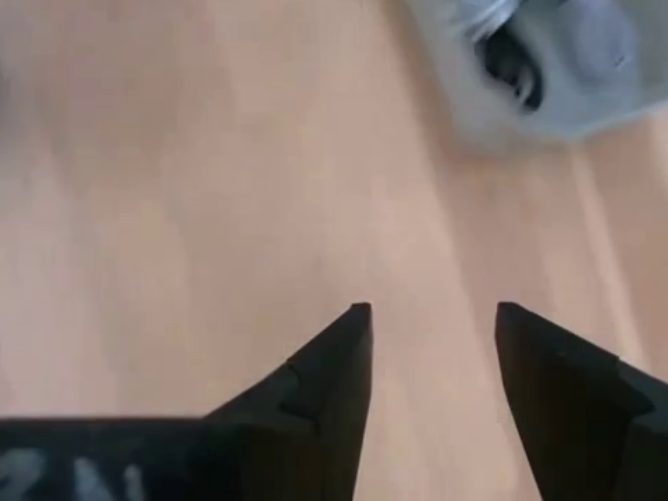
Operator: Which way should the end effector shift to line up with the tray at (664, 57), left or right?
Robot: right
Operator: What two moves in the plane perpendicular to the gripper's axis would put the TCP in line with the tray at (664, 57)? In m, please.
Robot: right: 0.146 m, then up: 0.070 m
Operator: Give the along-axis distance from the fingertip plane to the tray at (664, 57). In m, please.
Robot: 0.178 m
